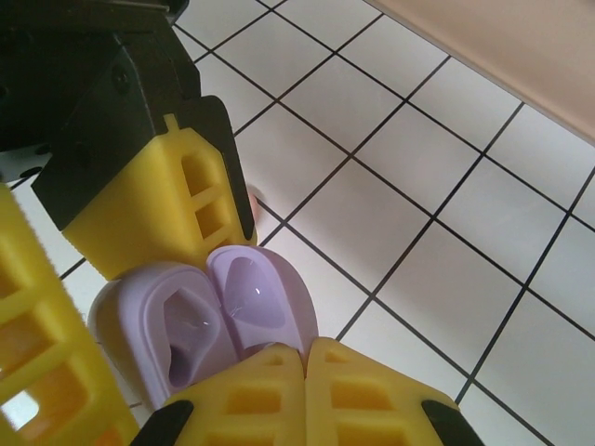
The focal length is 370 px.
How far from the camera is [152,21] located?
92mm

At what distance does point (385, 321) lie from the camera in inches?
11.92

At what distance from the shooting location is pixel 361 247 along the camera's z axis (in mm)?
327

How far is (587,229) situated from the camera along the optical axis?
35.4 cm

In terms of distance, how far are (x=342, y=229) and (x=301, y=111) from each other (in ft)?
0.453

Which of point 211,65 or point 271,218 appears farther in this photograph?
point 211,65

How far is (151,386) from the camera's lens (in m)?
0.074

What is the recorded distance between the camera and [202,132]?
0.320 feet

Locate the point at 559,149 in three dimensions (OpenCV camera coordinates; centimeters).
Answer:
(28.2, -8.4, 39.2)

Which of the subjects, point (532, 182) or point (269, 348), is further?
point (532, 182)

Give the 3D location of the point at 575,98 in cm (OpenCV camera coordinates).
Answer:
(30.9, -14.2, 40.3)

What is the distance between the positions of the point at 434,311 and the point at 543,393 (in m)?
0.103

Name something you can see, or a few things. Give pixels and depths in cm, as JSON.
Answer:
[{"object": "lilac plastic clamshell charging case", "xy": [171, 325], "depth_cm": 8.1}]

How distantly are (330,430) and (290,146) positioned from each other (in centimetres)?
32.9

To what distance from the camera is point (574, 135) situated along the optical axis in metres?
0.401

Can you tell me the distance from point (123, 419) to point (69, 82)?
74 mm

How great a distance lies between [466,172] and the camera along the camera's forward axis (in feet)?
1.214

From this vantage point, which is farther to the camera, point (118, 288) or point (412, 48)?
point (412, 48)
